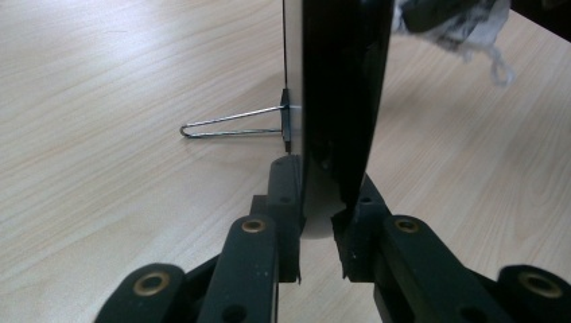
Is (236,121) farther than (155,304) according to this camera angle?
Yes

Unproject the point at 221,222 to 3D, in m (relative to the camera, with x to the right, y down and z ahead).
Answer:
(-0.038, 0.036, 0.174)

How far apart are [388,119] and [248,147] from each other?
0.398ft

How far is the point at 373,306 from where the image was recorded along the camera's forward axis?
16.4cm

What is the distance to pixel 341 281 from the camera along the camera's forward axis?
168mm

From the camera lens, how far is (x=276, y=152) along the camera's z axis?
0.207m

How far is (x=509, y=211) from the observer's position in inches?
8.49

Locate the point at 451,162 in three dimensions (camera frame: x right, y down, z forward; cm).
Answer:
(13.2, 0.0, 23.2)

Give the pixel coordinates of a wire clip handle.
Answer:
(232, 124)

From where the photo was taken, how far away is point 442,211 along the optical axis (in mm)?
205

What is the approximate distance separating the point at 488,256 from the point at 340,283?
10.7 centimetres

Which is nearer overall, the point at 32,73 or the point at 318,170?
the point at 318,170

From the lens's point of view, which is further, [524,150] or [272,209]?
[524,150]

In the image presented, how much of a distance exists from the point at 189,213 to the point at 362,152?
0.137m

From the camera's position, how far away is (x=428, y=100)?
26.6 cm

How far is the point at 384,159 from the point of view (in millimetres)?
221

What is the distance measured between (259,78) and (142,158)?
111 mm

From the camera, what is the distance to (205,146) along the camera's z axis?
19.9cm
